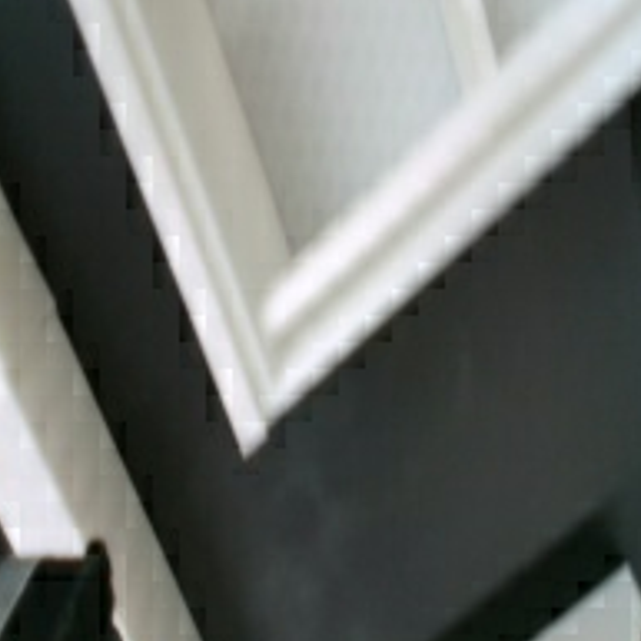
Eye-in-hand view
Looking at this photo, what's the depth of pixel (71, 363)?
187 millimetres
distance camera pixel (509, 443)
188 millimetres
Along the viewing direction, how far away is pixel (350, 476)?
194 millimetres
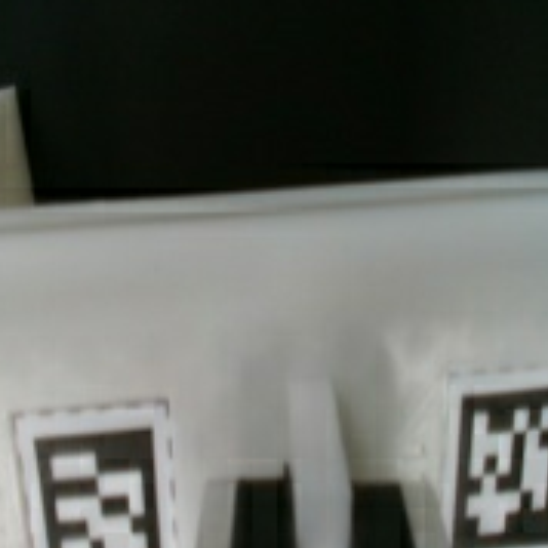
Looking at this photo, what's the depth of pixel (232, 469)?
116 millimetres
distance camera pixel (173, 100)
139 millimetres
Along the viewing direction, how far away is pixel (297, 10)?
137 millimetres
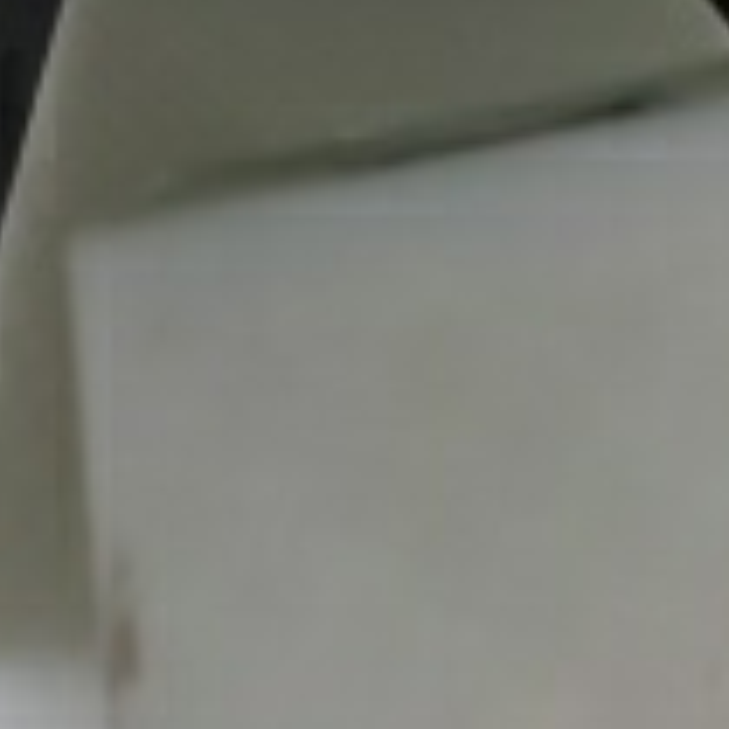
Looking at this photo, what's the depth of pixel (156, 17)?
160 millimetres
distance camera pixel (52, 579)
105 millimetres
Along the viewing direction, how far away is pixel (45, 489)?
114 millimetres
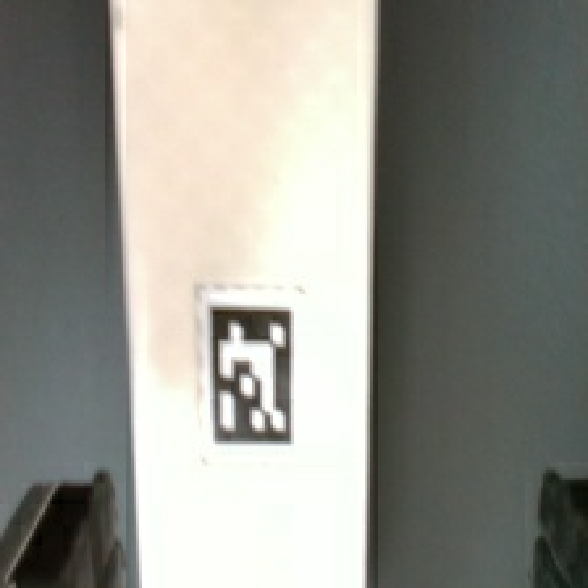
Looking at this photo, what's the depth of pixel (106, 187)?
127 millimetres
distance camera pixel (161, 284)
101 millimetres
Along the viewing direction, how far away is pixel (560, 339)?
137 millimetres
